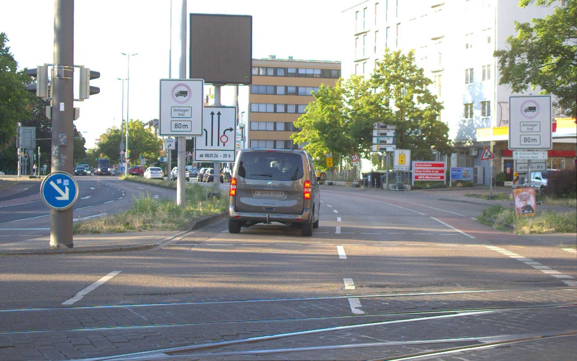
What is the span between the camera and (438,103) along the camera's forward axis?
79986mm

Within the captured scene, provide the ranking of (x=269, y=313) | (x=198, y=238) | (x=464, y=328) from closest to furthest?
(x=464, y=328), (x=269, y=313), (x=198, y=238)

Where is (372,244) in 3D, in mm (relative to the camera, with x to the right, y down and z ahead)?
(1831, 1438, 21953)

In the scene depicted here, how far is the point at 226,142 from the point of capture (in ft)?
121

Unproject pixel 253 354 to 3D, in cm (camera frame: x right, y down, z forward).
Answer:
(-28, 150, 875)

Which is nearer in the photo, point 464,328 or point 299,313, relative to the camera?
point 464,328

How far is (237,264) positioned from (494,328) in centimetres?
678

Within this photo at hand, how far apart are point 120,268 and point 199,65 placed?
25.2m

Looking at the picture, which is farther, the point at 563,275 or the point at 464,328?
the point at 563,275

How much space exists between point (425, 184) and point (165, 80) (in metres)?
53.0

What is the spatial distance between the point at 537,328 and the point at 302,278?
15.5ft

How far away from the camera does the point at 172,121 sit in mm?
28917

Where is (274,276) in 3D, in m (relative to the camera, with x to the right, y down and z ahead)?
(-0.17, 1.42, 14.69)

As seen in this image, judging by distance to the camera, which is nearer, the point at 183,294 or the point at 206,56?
the point at 183,294

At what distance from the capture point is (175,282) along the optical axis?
45.3ft

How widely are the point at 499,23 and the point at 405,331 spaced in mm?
71782

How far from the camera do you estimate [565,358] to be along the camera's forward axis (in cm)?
869

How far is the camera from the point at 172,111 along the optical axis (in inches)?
1138

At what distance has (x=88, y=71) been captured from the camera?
59.0 feet

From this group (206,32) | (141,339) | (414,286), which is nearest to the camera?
(141,339)

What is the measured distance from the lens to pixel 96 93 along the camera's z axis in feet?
58.9

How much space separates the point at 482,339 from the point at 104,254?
8.92 metres

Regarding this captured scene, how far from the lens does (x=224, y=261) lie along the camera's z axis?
16863 millimetres
